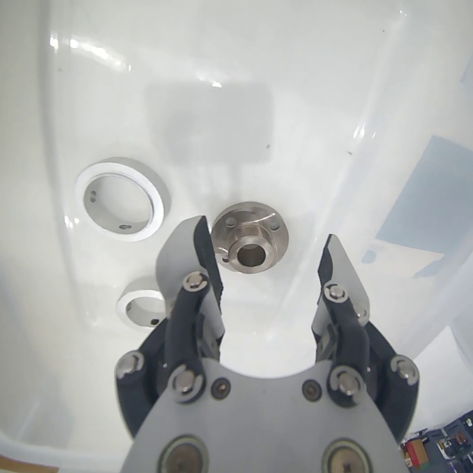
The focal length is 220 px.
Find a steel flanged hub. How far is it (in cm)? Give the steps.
Pixel: (249, 242)
Endpoints: (241, 203), (259, 272)
Size in pixels = √((259 − 241)² + (272 − 203)²) = 71 px
Physical size ≈ 4.9 cm
Distance = focal length × physical size ÷ size in pixels = 220 × 4.9 ÷ 71 = 15.2 cm
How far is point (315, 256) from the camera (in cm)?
17.7
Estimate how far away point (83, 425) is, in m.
0.285
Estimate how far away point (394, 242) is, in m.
0.180
